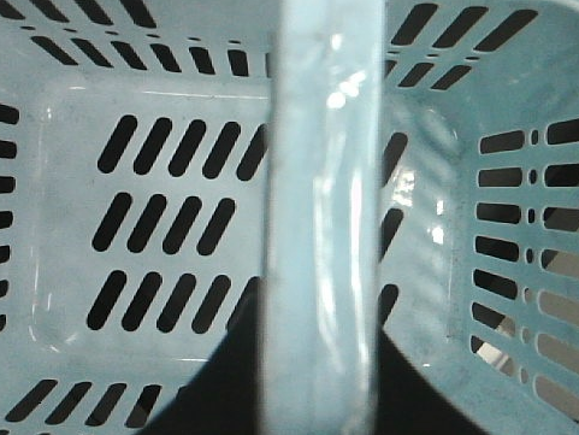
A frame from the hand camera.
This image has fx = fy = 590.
Input: If you stretched a string from the spot at pixel <465, 195> straight to the slotted basket floor at pixel <160, 221>, how long would it be? Use inches.
Output: 6.2 inches
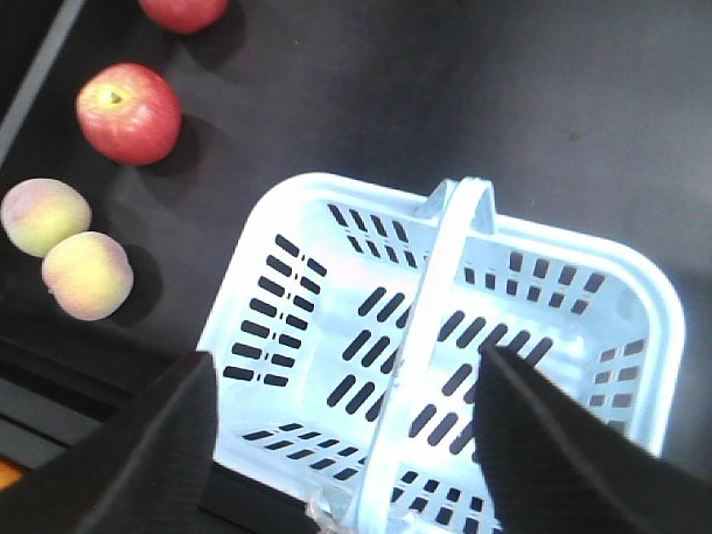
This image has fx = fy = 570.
Input: If you stretched a string from the pale blue basket at pixel <642, 281> straight to the spot at pixel <96, 307>, how long would it be? Use inches.
Output: 17.6 inches
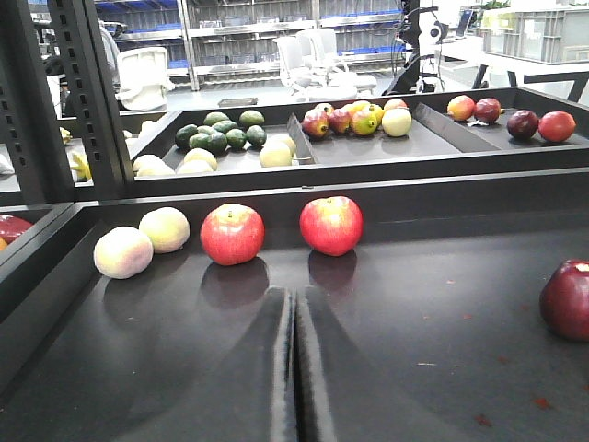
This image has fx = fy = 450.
Input: If you stretched a string from the dark apple at pixel <566, 299> straight to the spot at pixel <253, 402>, how long would it be? Use inches.
Output: 19.9 inches
